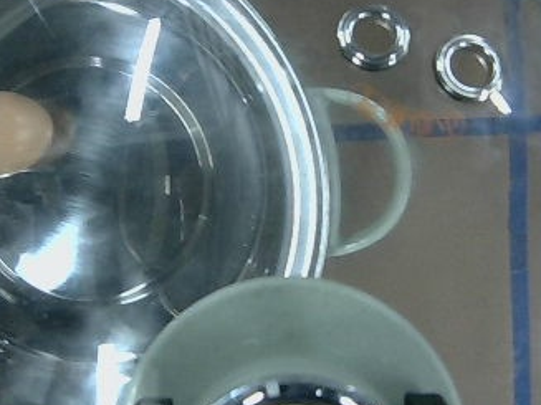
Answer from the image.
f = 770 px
Between pixel <7, 336> and pixel <512, 129>, the nearer to the camera turns out to be pixel <7, 336>.
Seen from the camera, of pixel <144, 197> and pixel <430, 281> the further one is pixel <430, 281>.
Along the camera's viewing axis, pixel <275, 313> is 6.3 inches out.
